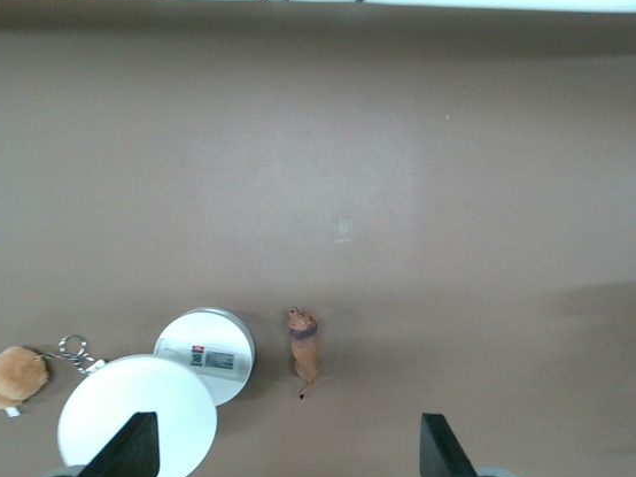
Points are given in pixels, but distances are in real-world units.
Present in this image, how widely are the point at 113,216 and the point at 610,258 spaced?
0.642 meters

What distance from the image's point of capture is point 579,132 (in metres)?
0.574

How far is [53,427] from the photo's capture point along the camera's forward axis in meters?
0.555

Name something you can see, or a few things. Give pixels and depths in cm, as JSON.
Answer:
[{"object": "lion", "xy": [303, 345], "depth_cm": 51.0}]

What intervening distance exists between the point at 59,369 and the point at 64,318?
0.215ft

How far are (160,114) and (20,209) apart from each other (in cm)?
20.9

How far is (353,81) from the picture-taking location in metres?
0.559

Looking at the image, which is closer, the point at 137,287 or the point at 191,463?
the point at 191,463

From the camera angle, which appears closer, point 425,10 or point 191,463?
point 191,463

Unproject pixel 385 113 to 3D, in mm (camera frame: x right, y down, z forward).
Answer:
(84, -156, 562)

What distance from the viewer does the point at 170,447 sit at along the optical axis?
0.357 m

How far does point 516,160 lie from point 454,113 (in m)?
0.101

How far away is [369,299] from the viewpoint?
569mm

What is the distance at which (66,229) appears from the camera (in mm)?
549

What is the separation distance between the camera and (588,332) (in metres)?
0.583

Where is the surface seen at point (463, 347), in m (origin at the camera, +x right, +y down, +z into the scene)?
(0.190, 0.143, 0.576)

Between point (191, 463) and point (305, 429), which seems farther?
point (305, 429)

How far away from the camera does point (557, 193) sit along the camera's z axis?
1.886 feet
